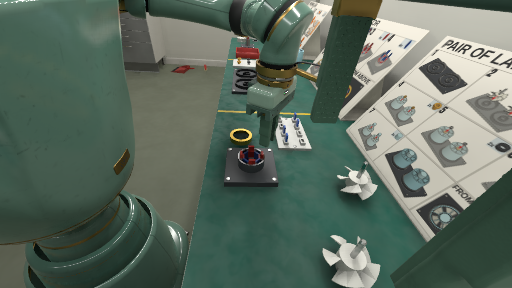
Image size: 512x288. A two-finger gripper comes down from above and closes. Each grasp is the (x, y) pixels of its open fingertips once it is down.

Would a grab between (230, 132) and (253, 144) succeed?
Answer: Yes

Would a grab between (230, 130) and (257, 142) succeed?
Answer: Yes

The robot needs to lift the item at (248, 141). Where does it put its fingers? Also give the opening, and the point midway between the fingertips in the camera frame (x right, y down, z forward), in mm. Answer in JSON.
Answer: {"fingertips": [[225, 137], [256, 138]], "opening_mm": 80, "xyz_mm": [-39, -15, 548]}

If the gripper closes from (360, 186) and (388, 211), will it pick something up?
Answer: No

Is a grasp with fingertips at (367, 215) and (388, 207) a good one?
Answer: No

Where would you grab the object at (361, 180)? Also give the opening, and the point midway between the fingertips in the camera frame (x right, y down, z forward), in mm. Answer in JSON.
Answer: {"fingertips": [[344, 170], [368, 169]], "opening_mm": 52, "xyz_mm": [200, 52, 410]}

